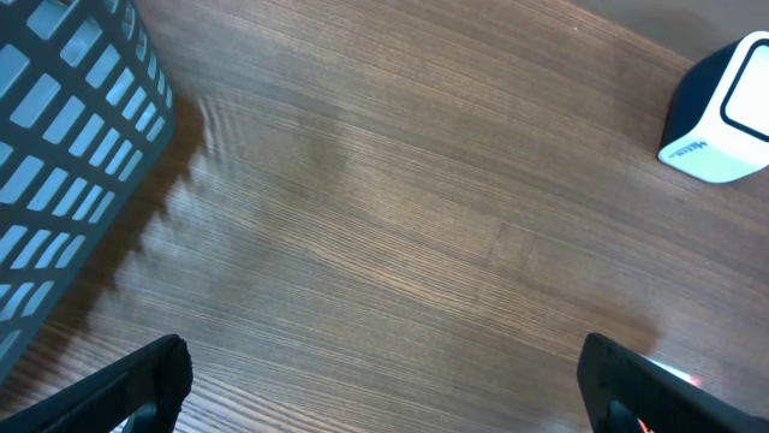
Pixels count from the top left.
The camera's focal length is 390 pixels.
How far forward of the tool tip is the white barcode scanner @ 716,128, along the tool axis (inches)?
about 11.8 in
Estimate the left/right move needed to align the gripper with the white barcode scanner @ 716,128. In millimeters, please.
right 319 mm
